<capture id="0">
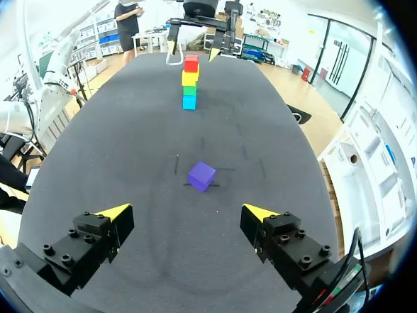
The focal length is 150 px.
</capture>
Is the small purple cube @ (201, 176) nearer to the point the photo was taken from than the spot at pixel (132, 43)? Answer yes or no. Yes.
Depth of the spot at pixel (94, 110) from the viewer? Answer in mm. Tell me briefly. About 331 mm.
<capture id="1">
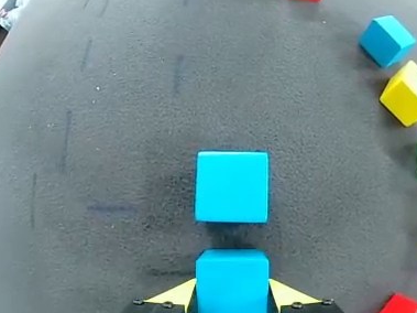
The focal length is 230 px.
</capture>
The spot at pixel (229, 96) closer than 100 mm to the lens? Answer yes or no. No.
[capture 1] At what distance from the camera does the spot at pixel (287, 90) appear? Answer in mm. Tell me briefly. Depth: 136 mm.
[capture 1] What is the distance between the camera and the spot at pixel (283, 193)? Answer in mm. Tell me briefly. Depth: 121 mm.
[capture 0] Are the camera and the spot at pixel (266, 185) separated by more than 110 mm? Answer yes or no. Yes.
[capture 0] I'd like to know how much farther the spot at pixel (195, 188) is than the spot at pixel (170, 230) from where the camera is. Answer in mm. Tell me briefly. Something like 45 mm.
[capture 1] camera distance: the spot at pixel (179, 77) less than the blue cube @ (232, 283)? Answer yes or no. No.
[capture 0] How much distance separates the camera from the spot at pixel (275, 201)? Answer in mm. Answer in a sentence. The spot at pixel (275, 201) sits about 231 mm away.
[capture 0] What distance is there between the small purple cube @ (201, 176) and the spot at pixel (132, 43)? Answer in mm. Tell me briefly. Around 2589 mm, point to point.
